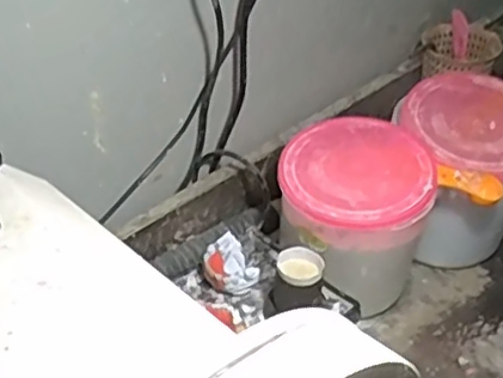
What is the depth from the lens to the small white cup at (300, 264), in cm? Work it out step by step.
Edges: (275, 265), (324, 265)
Actual span parallel to the image plane ≈ 4.5 cm
Apparent span = 324 - 275 = 49 px
Focal length ≈ 730 px
Depth = focal length × actual span / apparent span = 730 × 4.5 / 49 = 67.0 cm
